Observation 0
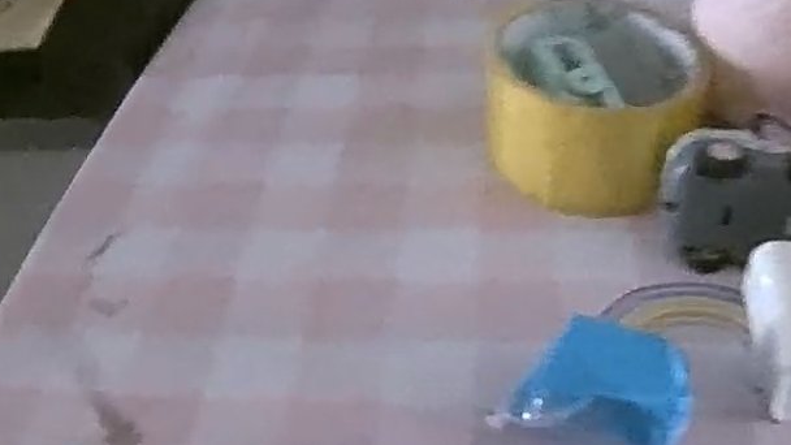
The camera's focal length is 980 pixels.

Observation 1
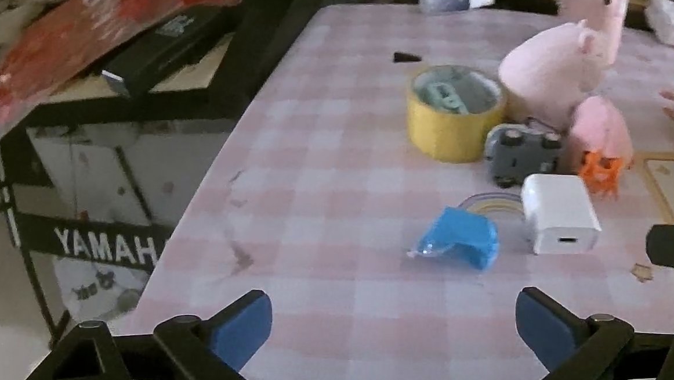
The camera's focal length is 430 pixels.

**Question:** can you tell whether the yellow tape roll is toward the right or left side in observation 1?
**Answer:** Right.

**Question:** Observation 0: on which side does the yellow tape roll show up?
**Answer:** Right.

